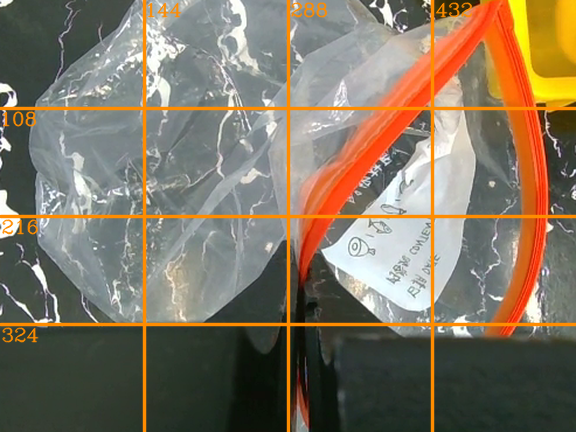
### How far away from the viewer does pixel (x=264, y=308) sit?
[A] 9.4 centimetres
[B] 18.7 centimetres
A

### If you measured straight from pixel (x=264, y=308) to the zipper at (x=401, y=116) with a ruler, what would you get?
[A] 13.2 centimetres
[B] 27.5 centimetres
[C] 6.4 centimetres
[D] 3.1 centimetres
C

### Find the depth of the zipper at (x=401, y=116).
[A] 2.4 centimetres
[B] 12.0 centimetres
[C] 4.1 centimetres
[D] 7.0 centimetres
B

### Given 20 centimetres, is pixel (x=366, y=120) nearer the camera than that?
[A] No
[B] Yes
B

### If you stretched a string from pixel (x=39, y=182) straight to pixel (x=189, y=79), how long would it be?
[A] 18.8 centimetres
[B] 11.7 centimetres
B

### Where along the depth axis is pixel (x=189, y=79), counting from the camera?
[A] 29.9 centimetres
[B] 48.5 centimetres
A

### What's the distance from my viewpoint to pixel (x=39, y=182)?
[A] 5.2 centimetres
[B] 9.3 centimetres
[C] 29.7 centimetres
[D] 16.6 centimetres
C

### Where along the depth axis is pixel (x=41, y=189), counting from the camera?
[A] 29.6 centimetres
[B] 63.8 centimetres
A

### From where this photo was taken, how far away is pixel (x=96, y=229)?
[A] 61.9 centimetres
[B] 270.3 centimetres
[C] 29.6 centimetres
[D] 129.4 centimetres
C

